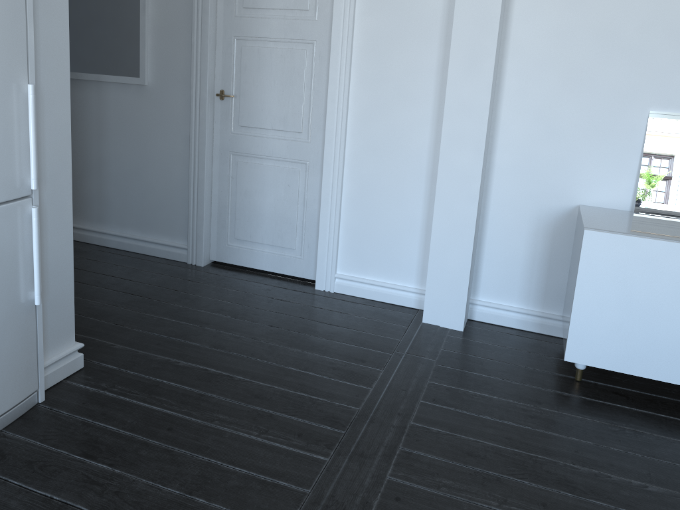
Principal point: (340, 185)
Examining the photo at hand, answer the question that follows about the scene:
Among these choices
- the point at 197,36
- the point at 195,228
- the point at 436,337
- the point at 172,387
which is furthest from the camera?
the point at 195,228

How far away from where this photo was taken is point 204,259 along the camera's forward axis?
3.85 metres

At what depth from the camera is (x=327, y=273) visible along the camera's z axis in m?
3.55

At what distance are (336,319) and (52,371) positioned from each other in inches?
55.4

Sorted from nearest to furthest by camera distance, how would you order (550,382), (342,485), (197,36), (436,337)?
(342,485) → (550,382) → (436,337) → (197,36)

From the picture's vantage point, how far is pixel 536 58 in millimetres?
2987

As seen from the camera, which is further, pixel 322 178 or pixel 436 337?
pixel 322 178

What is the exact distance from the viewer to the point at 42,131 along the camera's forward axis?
85.6 inches

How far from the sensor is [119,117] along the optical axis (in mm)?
3920

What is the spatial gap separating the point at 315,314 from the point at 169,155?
4.81 ft

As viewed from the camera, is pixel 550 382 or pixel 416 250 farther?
pixel 416 250

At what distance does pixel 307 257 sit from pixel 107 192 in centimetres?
152

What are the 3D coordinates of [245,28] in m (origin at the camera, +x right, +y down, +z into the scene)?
(-0.58, -0.95, 3.56)

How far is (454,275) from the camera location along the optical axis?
3.11m

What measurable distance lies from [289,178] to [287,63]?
70 cm

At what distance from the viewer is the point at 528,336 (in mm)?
3141

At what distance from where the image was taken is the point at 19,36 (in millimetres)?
1939

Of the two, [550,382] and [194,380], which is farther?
[550,382]

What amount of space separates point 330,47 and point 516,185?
1311 millimetres

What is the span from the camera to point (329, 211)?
3.48 meters

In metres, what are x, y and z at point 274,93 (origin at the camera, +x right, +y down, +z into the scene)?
(-0.40, -0.56, 3.57)

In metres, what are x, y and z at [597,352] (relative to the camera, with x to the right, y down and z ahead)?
(1.13, 0.74, 2.57)

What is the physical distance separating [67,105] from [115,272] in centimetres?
165
